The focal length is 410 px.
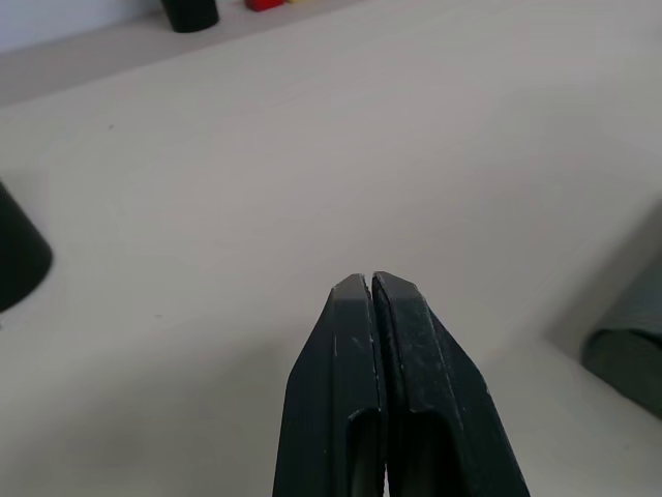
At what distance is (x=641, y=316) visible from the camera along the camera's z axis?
0.13m

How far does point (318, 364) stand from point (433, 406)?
1.9 centimetres

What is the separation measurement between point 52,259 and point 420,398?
0.24m

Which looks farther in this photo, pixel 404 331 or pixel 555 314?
pixel 555 314

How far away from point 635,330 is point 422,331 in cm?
10.0

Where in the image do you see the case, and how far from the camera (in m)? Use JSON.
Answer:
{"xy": [627, 358], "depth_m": 0.133}

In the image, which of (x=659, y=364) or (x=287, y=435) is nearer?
(x=287, y=435)

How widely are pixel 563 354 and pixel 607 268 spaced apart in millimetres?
52

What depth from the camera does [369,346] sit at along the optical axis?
68mm

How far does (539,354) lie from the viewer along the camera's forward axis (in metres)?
0.16

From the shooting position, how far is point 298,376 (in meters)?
0.07

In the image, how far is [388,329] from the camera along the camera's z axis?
71 millimetres

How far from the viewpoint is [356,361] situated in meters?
0.07

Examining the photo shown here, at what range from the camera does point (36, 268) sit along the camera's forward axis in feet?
0.72

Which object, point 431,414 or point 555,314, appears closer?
point 431,414

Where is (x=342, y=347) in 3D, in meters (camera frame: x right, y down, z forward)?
(0.002, 0.016, 0.068)

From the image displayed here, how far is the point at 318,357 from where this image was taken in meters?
0.07

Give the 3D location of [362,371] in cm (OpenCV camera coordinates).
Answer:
(0.5, 1.9, 6.3)
